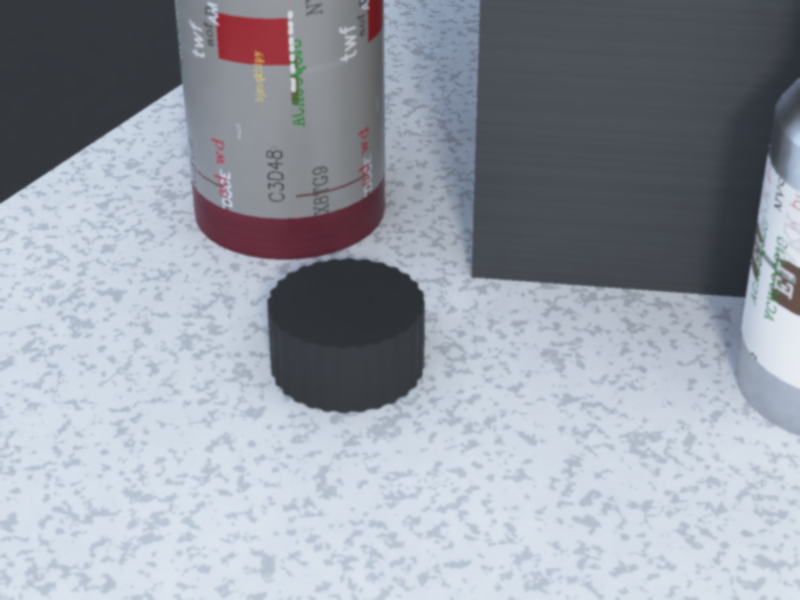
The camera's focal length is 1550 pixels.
Give me the range from the camera to the cap at (346, 335). Answer: ~40.4 centimetres
Which of the two, the surface at (432, 110) or the surface at (598, 27), is further from the camera? Answer: the surface at (432, 110)
Camera-to-surface at (274, 124) range? Answer: ~44.6 centimetres
Say the depth of the surface at (325, 384). Answer: ~40.6 centimetres
